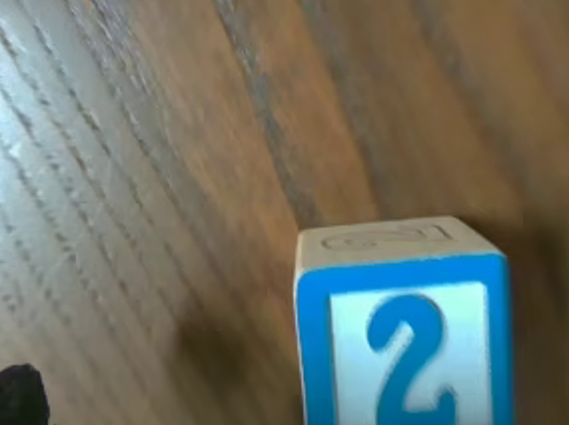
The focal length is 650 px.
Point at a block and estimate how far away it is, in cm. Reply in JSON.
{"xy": [400, 280], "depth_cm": 8.9}
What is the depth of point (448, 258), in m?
0.09
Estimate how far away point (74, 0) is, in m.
0.12
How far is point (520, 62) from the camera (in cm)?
11.8
